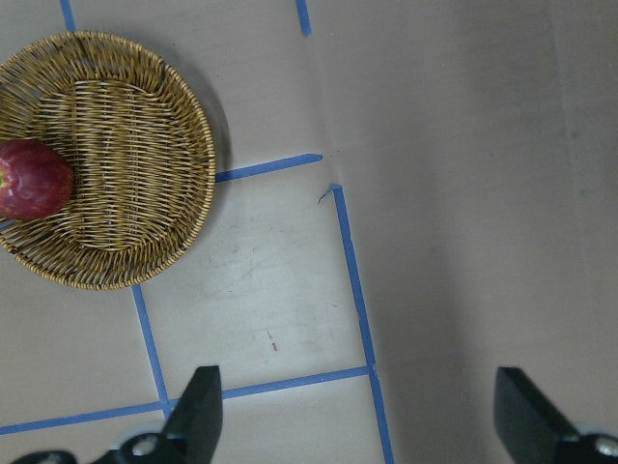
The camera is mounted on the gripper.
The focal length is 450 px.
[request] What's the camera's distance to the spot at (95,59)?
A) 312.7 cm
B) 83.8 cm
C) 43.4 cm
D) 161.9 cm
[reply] C
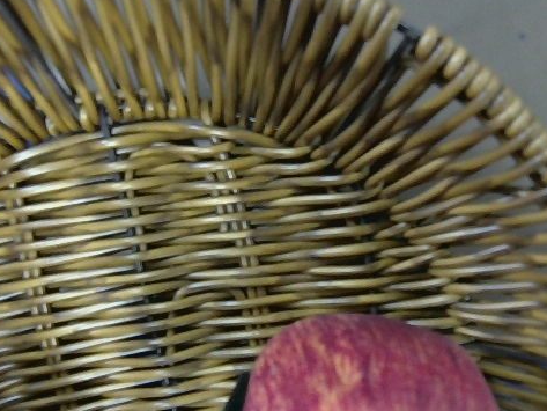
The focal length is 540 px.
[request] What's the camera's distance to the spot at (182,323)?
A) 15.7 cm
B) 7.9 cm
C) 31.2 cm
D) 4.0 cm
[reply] A
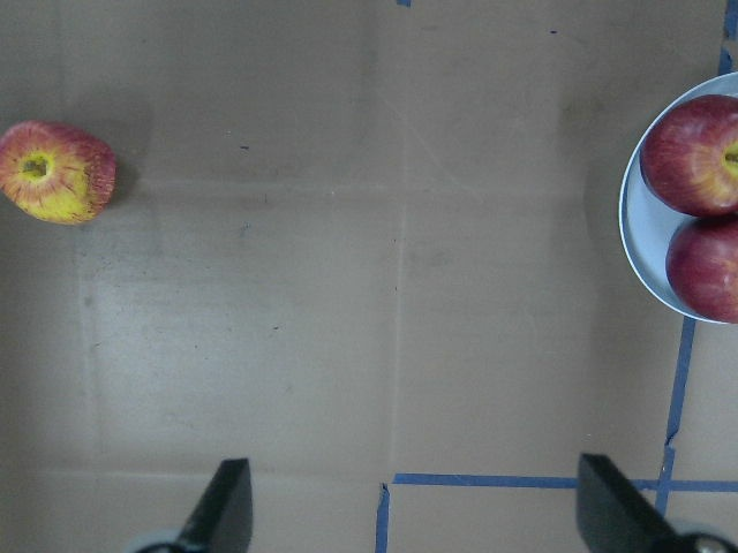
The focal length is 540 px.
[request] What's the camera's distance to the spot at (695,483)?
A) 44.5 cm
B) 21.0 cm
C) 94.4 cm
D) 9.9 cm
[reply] A
